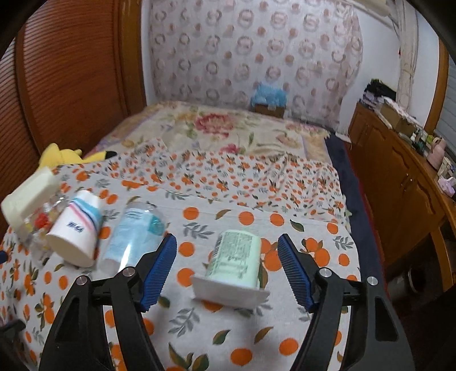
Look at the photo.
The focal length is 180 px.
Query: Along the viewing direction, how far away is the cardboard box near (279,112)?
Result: 154.0 cm.
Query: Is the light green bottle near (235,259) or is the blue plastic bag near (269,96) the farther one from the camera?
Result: The blue plastic bag.
